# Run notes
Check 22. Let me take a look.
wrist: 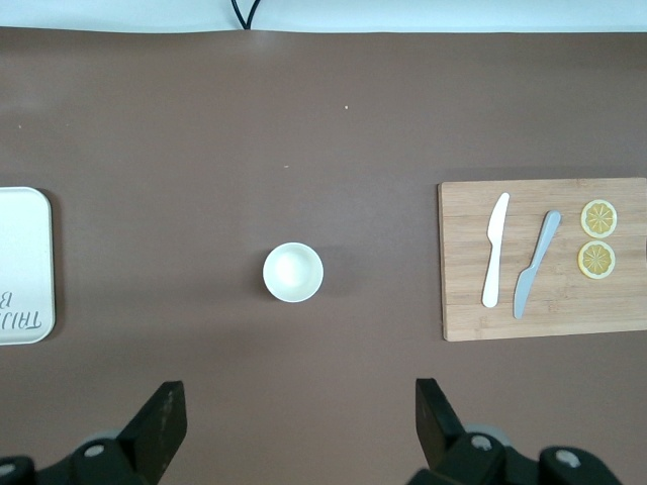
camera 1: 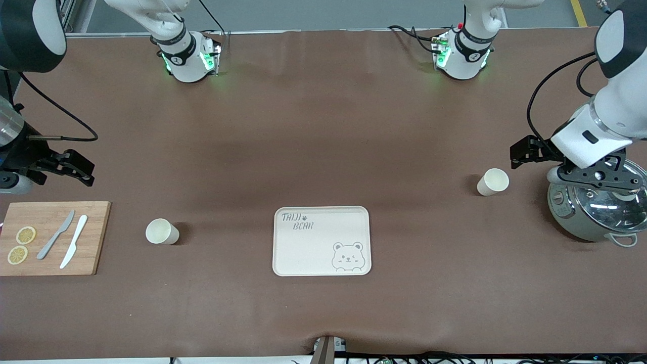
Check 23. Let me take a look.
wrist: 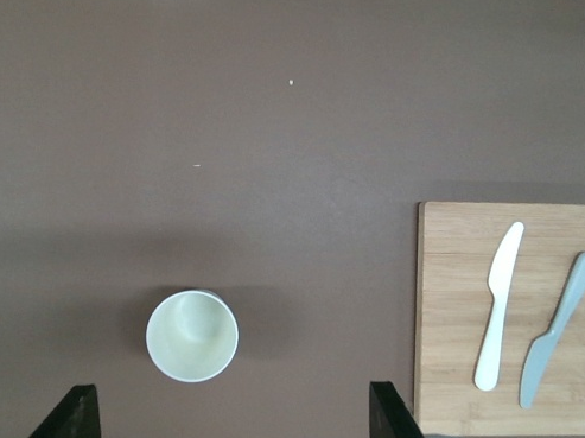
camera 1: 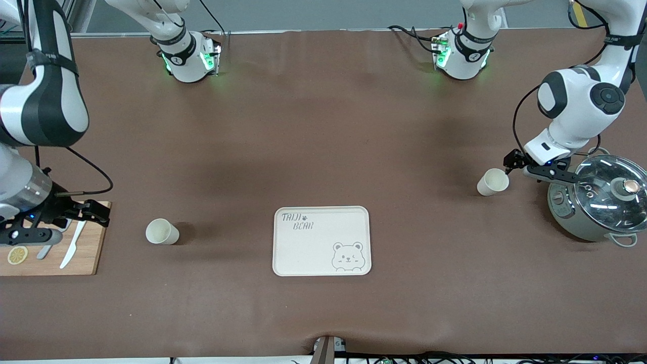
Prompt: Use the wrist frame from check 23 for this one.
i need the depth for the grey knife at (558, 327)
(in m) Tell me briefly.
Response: 0.480 m, roughly.

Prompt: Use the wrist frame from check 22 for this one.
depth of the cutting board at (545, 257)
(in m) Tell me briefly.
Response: Depth: 0.587 m.

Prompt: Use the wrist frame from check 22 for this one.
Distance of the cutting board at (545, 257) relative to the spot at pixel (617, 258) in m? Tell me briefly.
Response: It's about 0.116 m.

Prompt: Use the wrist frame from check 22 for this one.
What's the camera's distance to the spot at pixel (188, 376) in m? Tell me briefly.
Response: 0.566 m.

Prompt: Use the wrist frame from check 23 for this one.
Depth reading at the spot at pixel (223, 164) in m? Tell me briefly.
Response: About 0.458 m from the camera.

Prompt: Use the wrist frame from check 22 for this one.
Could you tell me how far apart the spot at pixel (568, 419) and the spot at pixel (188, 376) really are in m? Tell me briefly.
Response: Roughly 0.582 m.

